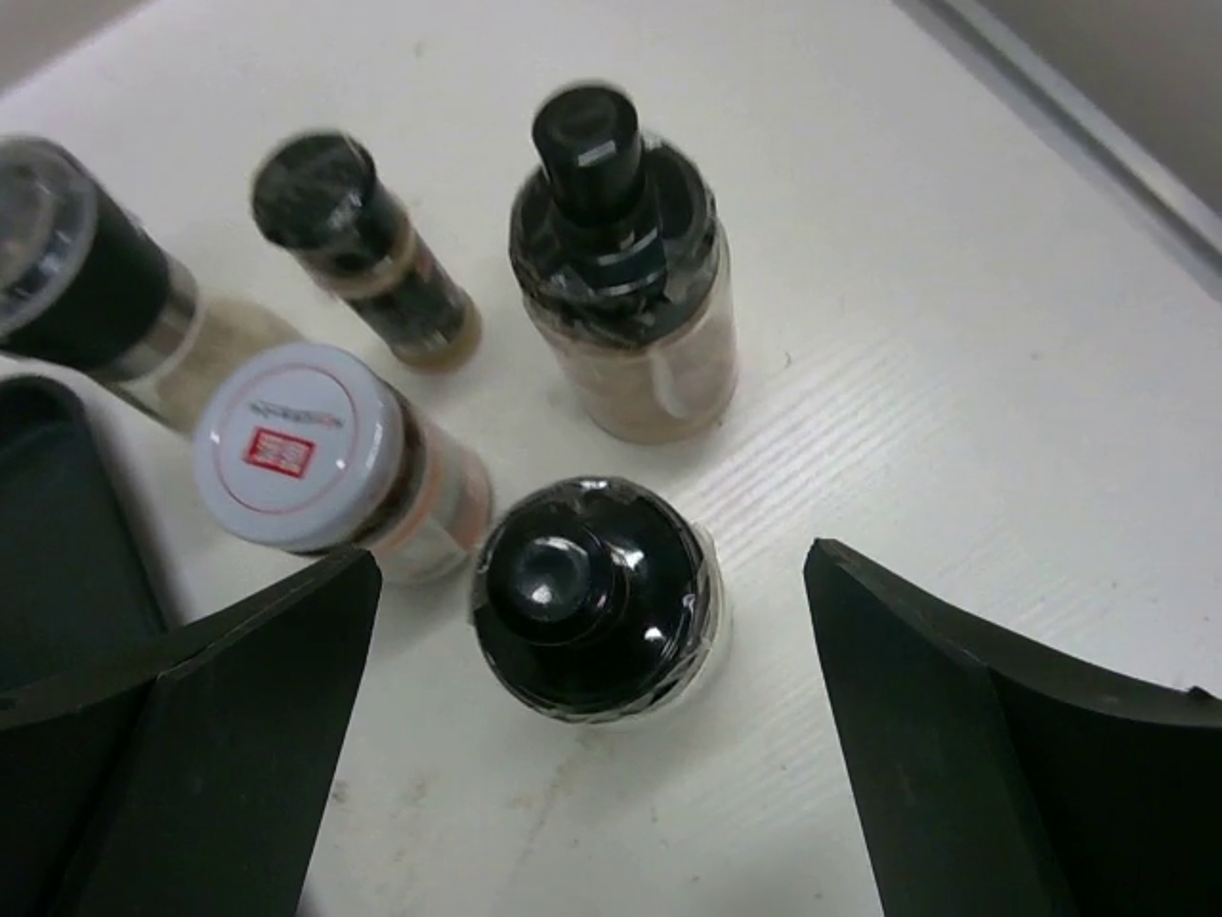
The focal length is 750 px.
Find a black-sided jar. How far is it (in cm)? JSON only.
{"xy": [75, 268], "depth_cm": 20.2}
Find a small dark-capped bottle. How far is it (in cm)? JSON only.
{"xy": [354, 239], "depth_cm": 22.7}
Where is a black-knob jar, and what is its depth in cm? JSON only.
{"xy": [596, 595], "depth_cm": 14.6}
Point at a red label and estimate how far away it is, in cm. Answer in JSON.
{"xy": [302, 451], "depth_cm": 20.9}
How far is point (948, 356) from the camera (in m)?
0.285
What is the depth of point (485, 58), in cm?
36.2
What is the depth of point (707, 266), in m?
0.197
